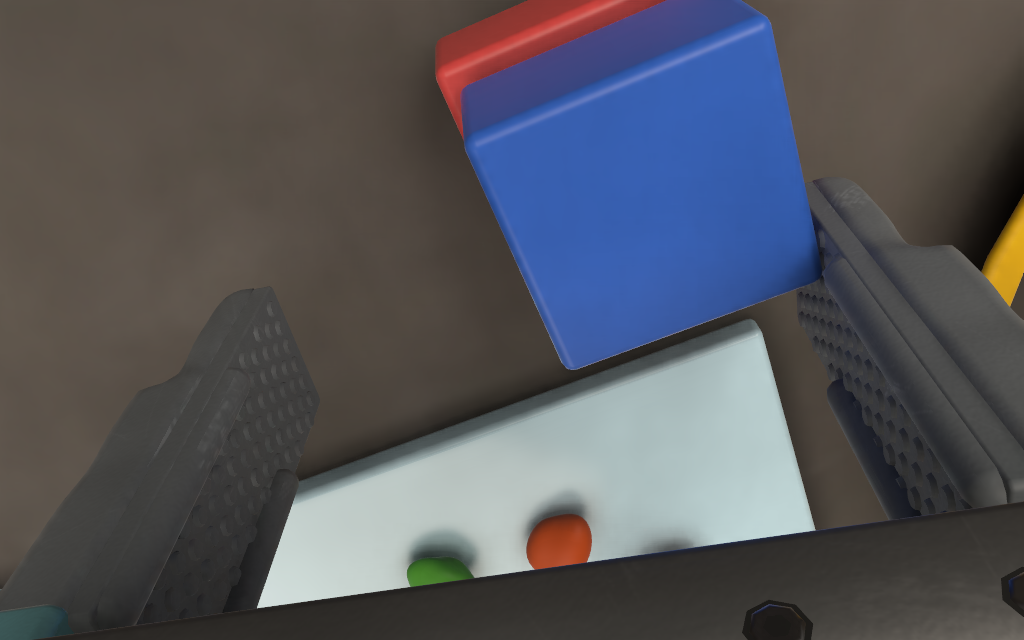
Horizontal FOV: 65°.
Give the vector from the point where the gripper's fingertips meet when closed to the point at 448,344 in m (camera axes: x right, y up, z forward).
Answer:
(-0.020, -0.010, 0.050)

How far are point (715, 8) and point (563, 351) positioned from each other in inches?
2.19

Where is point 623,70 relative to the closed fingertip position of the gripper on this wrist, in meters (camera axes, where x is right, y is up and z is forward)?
(0.010, 0.030, -0.045)

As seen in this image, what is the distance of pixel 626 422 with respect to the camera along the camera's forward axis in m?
0.211

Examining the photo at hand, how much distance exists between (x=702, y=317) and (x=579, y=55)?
1.76 inches

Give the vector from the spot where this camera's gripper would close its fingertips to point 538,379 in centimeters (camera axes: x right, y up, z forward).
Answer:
(0.2, -1.9, 5.8)

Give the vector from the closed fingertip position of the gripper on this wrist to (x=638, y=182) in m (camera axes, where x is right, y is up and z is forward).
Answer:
(0.013, 0.016, -0.038)

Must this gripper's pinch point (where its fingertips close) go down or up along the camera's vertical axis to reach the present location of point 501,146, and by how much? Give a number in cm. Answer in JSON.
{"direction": "up", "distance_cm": 2.0}

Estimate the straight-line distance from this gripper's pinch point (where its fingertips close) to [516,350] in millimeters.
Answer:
54

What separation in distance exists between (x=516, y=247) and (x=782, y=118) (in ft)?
0.136

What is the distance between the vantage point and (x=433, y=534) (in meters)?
0.228

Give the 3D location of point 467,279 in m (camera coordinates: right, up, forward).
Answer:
(-0.011, 0.010, 0.194)

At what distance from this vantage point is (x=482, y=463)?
0.705 ft

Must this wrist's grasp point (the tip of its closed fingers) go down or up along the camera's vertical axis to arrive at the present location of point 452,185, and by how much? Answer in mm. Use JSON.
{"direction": "up", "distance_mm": 26}

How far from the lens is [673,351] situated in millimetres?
205

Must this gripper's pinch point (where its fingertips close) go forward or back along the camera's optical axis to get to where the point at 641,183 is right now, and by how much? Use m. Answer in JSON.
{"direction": "back", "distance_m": 0.037}

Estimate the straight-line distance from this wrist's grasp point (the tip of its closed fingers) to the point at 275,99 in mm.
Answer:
69

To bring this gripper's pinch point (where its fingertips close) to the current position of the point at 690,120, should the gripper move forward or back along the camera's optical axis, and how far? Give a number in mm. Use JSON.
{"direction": "back", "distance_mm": 42}

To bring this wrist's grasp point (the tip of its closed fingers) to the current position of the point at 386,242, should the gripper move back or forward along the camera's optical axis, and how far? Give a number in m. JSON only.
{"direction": "forward", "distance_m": 0.033}

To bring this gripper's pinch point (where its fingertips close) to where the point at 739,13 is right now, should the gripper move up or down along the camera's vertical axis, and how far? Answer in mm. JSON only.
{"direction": "up", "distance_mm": 38}
